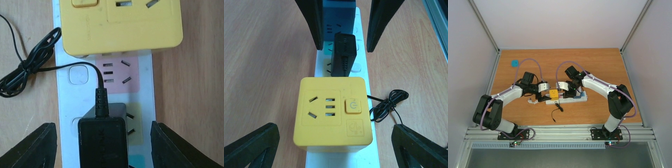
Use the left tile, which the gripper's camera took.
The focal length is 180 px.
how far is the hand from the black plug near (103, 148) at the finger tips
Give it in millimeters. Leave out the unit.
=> 10
